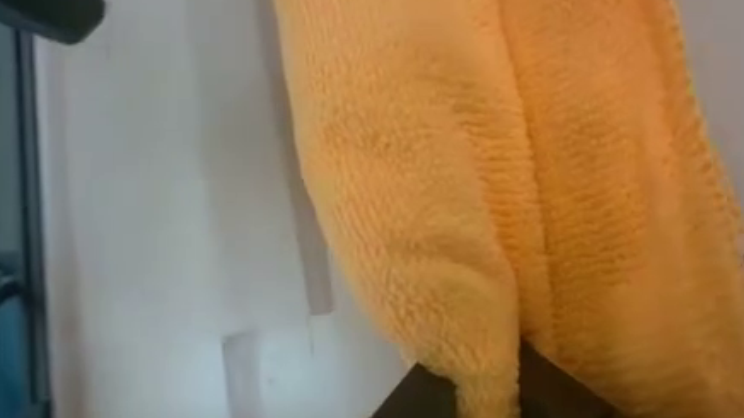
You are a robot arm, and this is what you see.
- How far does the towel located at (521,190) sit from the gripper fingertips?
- Approx. 3.6 centimetres.
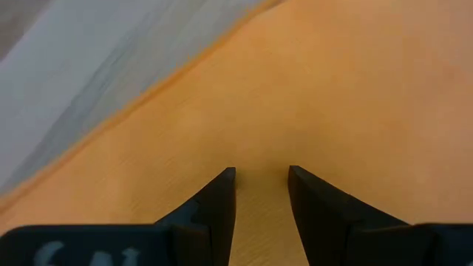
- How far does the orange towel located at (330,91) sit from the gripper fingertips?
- Approx. 5.4 centimetres.
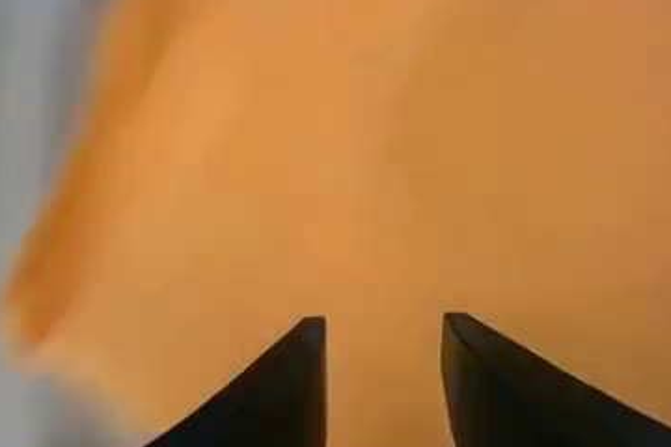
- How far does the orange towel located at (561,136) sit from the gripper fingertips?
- Approx. 6.7 centimetres.
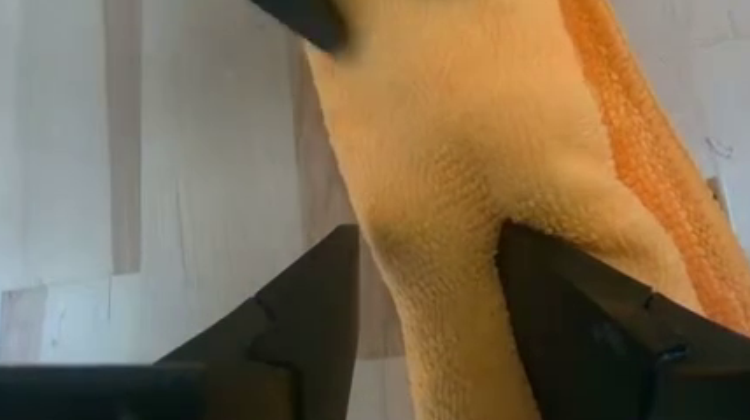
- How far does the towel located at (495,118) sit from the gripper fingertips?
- Approx. 2.7 centimetres.
